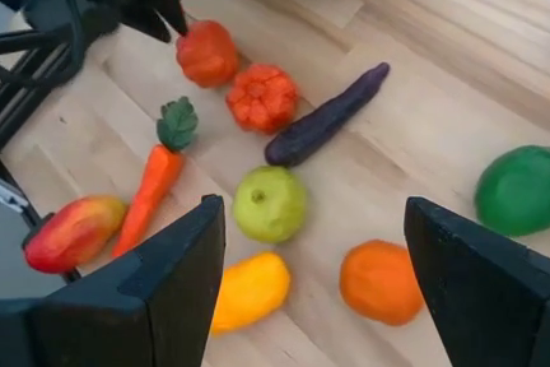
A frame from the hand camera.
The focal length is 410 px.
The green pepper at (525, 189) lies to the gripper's right.
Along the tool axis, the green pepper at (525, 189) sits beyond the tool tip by 199 millimetres.
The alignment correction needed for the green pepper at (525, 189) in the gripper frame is 184 millimetres to the right and 95 millimetres down.
